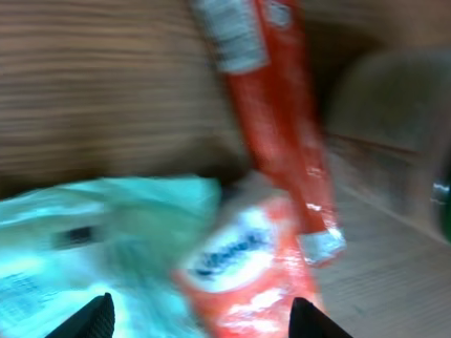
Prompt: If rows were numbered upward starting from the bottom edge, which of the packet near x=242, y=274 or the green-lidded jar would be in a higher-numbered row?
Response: the green-lidded jar

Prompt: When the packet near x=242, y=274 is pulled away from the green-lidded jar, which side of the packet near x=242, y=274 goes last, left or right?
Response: right

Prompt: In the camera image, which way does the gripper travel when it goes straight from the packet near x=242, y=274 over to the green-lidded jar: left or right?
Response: right

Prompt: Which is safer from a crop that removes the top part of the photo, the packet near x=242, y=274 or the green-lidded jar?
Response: the packet

